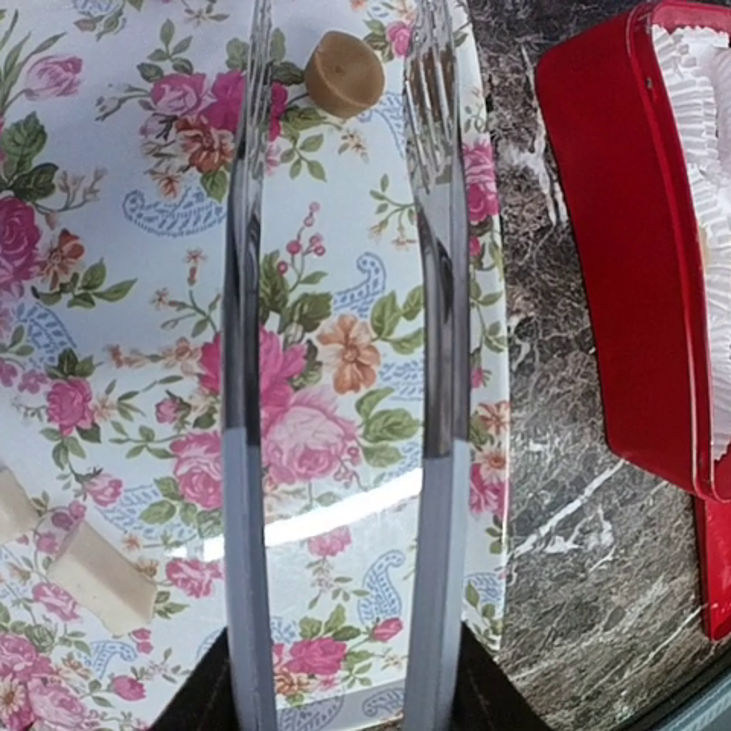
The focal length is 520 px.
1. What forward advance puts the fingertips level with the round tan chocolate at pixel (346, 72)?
0.093m
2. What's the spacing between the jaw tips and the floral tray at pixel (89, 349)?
0.111m
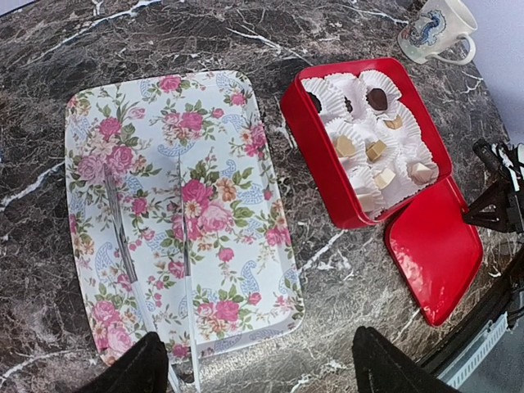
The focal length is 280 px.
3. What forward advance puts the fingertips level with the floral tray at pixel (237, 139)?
0.240m
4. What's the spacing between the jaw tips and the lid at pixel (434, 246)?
0.366m
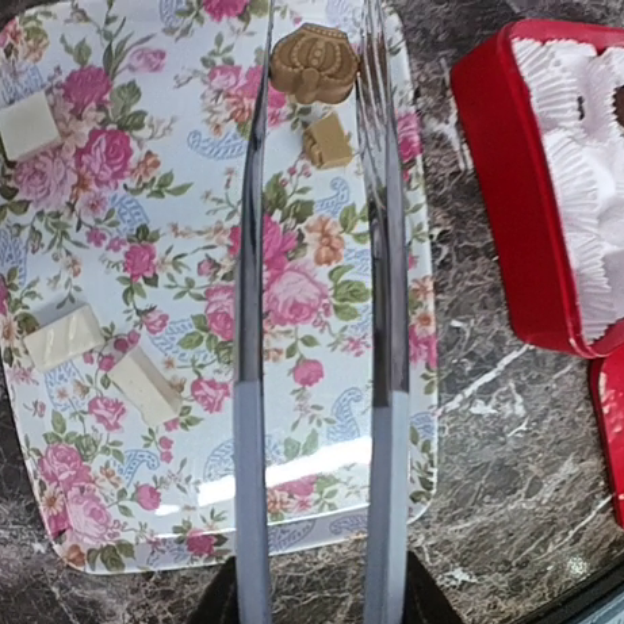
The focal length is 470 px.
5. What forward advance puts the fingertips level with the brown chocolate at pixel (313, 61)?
0.070m
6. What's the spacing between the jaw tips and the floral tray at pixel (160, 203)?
0.176m
